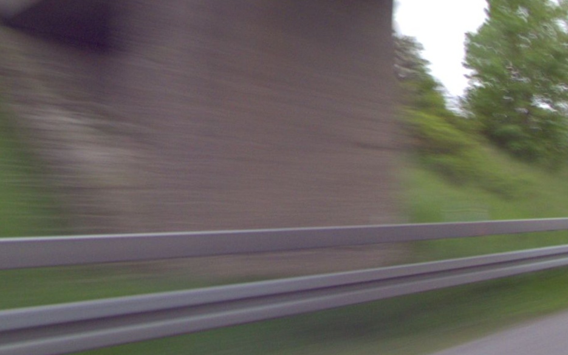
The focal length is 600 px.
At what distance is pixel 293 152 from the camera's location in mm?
9482

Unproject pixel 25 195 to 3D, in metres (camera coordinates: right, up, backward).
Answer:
(-3.49, -0.23, -7.81)

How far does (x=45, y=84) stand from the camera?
13.0m

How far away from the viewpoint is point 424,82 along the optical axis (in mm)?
27260

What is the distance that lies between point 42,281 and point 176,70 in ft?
10.2

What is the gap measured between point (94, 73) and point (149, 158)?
7825mm

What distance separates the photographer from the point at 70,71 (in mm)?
14434

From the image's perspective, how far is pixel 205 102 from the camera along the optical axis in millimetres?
8191

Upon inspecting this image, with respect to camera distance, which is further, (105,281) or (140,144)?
(140,144)

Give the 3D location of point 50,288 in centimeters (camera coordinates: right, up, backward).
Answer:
(-266, -121, -659)

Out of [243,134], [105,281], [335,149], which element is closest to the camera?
[105,281]

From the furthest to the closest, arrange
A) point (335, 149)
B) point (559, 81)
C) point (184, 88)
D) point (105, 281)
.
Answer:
point (559, 81)
point (335, 149)
point (184, 88)
point (105, 281)

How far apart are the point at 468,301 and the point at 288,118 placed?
3.62 meters

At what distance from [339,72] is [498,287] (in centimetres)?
409

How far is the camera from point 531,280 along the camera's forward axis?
10120 mm

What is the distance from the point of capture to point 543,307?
27.9ft

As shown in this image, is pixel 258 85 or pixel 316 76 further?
pixel 316 76

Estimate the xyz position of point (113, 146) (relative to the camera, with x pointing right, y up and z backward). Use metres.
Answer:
(-3.33, 0.58, -11.52)

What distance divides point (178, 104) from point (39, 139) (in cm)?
420

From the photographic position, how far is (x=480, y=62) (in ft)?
101

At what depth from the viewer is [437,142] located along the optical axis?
20.6 m

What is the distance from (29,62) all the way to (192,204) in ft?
26.1

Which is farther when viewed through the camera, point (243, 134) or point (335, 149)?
point (335, 149)
